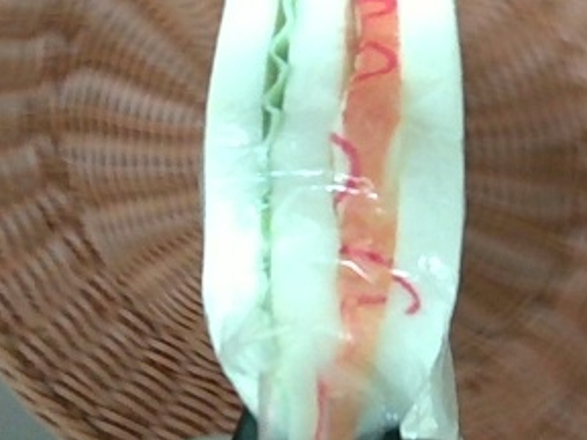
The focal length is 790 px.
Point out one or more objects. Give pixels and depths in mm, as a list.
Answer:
- sandwich (335, 241): 138 mm
- reddish-brown wicker basket (62, 100): 340 mm

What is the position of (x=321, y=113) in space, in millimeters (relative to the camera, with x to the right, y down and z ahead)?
(5, -20, 148)

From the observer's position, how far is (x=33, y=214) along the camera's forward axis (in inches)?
13.56

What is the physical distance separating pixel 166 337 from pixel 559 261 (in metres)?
0.172

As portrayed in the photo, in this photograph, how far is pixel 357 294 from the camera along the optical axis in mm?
134

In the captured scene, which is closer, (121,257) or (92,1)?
(92,1)

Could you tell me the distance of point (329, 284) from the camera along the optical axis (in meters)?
0.136

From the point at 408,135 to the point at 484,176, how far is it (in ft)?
0.548

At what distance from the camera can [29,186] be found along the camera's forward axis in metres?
0.342

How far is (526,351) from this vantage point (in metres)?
0.307

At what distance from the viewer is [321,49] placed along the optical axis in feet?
0.505

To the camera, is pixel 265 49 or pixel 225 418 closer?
pixel 265 49

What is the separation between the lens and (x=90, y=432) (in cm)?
33.4

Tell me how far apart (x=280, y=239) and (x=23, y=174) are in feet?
0.745

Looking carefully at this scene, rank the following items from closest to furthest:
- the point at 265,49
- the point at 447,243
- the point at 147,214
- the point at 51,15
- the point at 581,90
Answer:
the point at 447,243 → the point at 265,49 → the point at 581,90 → the point at 51,15 → the point at 147,214

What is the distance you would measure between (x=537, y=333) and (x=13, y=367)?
0.206m

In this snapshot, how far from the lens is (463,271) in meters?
0.314

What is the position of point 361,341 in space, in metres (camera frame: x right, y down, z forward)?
(0.012, 0.020, 0.132)
